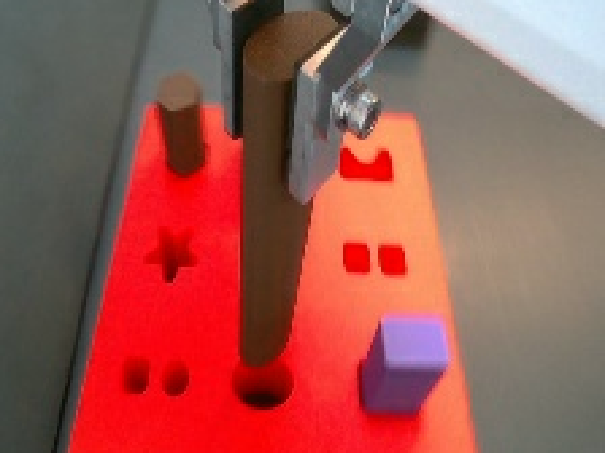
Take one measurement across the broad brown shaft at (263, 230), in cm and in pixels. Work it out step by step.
Actual size ~ 15.6 cm
Edge pixels: (246, 361), (293, 14)
Size in the image = sqrt((293 - 246)**2 + (361 - 14)**2) = 350 px
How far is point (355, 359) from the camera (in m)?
0.26
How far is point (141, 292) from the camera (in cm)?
28.4
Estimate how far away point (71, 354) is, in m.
0.31
